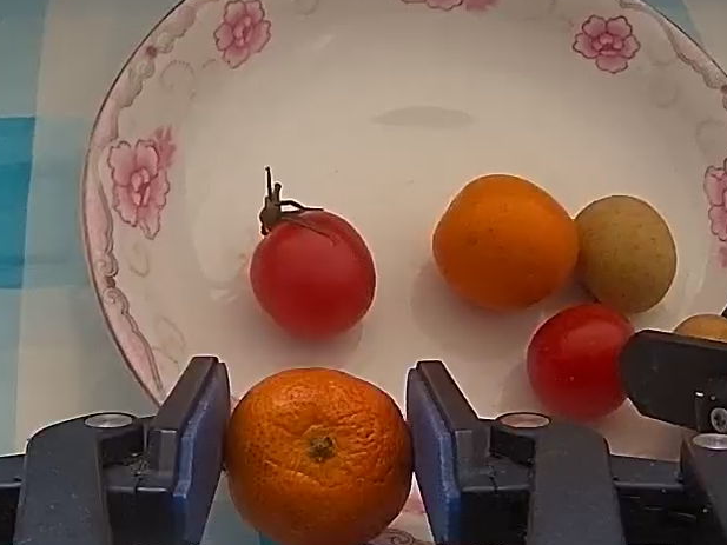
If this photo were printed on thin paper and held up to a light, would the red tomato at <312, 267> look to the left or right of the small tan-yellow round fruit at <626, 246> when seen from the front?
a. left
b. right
a. left
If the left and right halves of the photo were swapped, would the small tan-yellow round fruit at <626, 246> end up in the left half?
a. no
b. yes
b. yes
